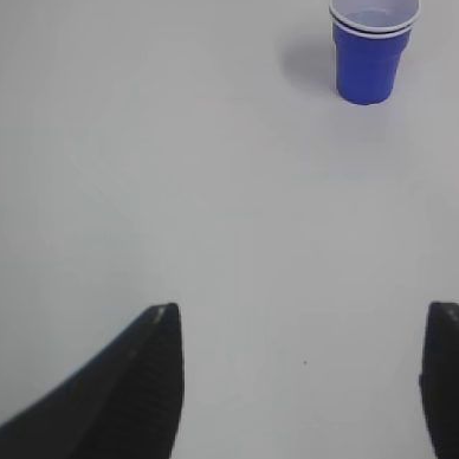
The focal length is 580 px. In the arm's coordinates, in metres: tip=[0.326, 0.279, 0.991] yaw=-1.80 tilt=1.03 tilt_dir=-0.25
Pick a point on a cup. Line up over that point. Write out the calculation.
Cup: at (373, 40)
Where the gripper would land: below the image
Error right in the image ~ 0.061 m
Error up in the image ~ 0.311 m
Image right, in the arm's axes = (cos(yaw), sin(yaw)) = (cos(-1.80), sin(-1.80)) = (-0.227, -0.974)
Image up, in the arm's axes = (-sin(yaw), cos(yaw)) = (0.974, -0.227)
Move = error right * image right + error up * image up = 0.061 * (-0.227, -0.974) + 0.311 * (0.974, -0.227) = (0.289, -0.130) m
Goal = tip + move = (0.326, 0.279) + (0.289, -0.130) = (0.615, 0.149) m
Length of the move = sqrt(0.289**2 + (-0.130)**2) = 0.317 m
Lined up to begin with (within 0.02 m)? 0.317 >= 0.02, so no
